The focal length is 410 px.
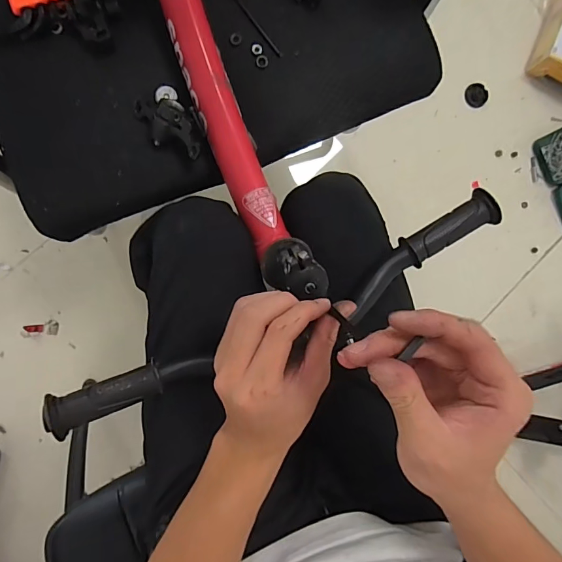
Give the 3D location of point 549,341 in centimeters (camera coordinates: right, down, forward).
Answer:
(66.4, 14.7, 103.4)

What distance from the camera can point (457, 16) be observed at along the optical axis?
896 millimetres

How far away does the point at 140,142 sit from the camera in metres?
0.40

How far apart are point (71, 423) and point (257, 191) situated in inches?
9.50

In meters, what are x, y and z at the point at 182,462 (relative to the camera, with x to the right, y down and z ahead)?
(-0.082, 0.150, 0.351)

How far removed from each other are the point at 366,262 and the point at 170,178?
8.47 inches

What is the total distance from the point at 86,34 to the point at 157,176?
5.74 inches

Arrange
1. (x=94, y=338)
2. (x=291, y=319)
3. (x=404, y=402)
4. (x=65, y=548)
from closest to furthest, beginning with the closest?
1. (x=404, y=402)
2. (x=291, y=319)
3. (x=65, y=548)
4. (x=94, y=338)

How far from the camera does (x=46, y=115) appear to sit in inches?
15.29

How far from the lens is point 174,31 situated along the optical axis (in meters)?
0.37

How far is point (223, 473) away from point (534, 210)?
1.00 m

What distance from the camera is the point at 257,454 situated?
0.976 ft

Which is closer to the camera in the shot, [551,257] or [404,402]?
[404,402]

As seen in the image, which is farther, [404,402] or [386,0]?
[386,0]

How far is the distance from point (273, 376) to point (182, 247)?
0.16m

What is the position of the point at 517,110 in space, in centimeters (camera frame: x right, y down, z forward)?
(55.5, -40.3, 94.5)

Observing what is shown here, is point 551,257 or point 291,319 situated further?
point 551,257

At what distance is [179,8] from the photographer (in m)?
0.36

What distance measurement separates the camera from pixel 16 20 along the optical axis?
0.37 m

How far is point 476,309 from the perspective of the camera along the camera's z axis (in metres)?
0.96

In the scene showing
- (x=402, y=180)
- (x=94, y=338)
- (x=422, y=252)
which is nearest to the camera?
(x=422, y=252)

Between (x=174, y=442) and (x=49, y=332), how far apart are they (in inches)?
23.97

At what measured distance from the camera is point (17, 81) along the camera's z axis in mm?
381
